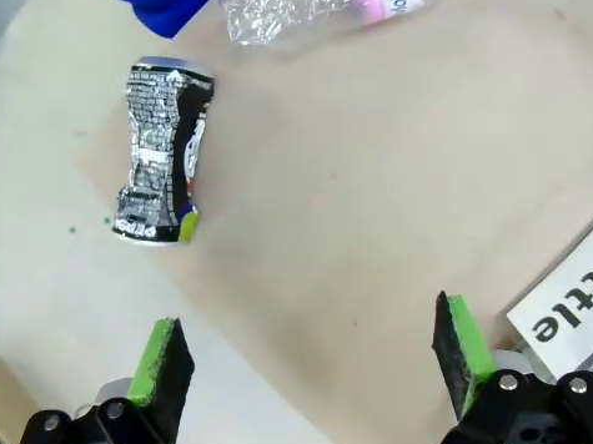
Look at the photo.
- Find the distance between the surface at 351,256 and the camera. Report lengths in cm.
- 28.9 centimeters
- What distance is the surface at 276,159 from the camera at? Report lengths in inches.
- 11.3 inches
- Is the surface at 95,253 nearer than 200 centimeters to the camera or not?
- yes
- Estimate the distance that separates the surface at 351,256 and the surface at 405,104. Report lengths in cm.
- 10.2 centimeters
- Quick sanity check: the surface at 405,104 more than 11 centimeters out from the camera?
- yes
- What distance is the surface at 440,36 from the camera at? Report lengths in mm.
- 259 millimeters
